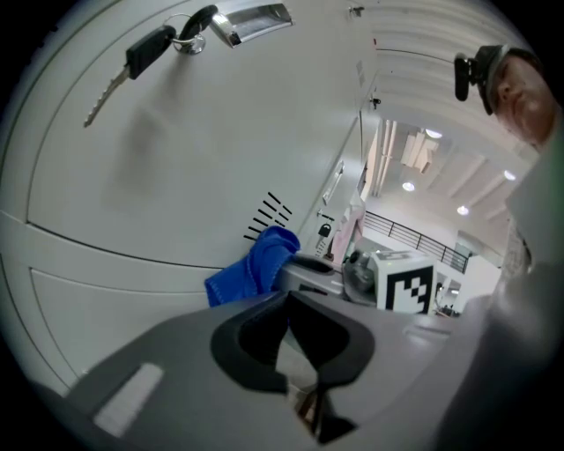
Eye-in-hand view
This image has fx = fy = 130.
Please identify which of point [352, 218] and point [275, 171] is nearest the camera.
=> Going with point [275, 171].
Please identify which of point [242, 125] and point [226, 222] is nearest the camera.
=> Going with point [242, 125].
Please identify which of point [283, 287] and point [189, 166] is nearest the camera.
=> Going with point [189, 166].
